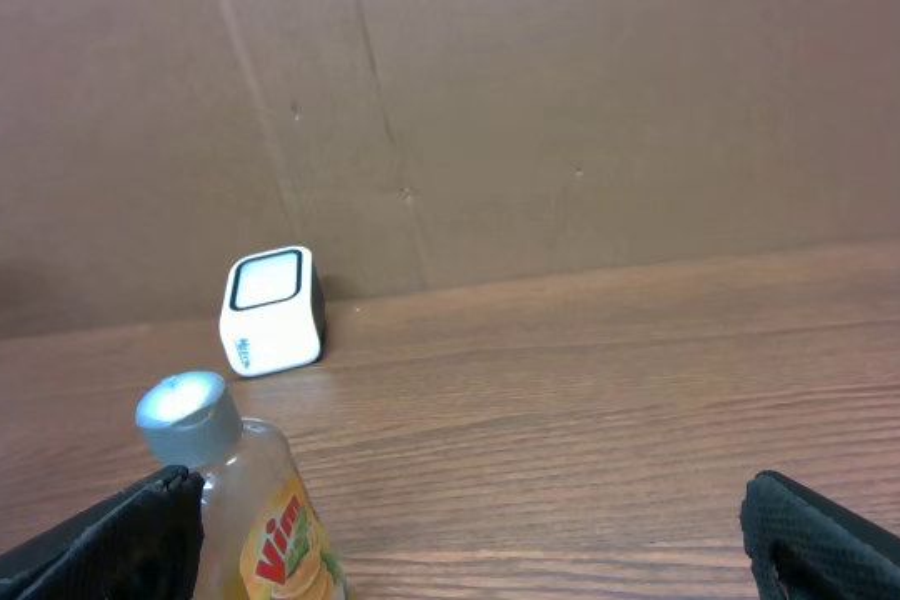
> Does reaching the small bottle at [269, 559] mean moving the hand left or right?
left
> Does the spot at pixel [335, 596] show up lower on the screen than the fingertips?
yes
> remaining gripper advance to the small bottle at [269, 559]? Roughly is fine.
8 cm
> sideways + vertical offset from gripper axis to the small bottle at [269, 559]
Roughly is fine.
9 cm left; 11 cm down
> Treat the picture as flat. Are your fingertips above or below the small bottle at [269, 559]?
above
